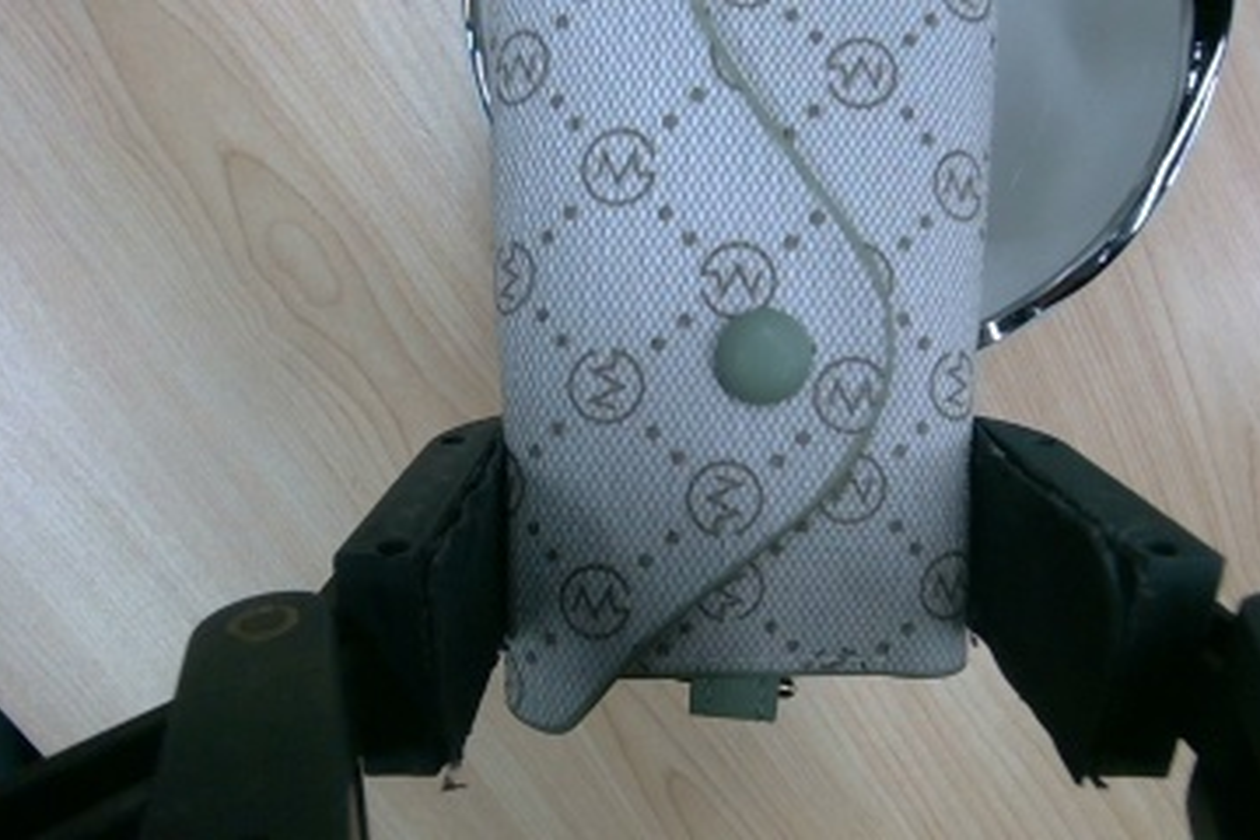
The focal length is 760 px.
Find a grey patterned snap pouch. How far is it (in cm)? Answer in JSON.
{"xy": [743, 138], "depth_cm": 7.6}
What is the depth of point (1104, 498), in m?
0.071
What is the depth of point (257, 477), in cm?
20.4
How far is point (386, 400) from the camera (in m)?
0.207
